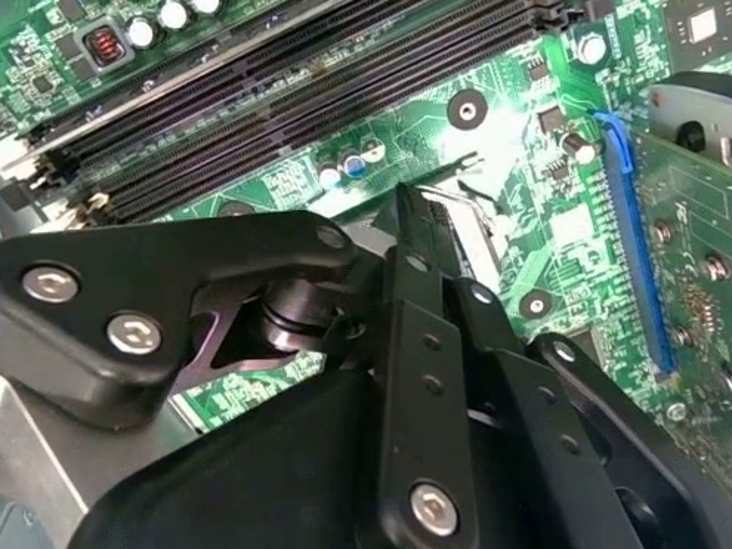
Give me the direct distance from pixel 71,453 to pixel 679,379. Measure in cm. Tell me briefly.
The distance of pixel 71,453 from pixel 679,379 is about 20.9 cm.
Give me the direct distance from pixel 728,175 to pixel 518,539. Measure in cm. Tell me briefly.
The distance of pixel 728,175 from pixel 518,539 is about 9.7 cm.
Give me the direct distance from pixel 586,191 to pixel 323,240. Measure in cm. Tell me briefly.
The distance of pixel 586,191 from pixel 323,240 is about 11.0 cm.
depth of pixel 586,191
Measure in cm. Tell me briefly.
The camera is separated from pixel 586,191 by 18.8 cm.
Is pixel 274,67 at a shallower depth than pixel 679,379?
yep
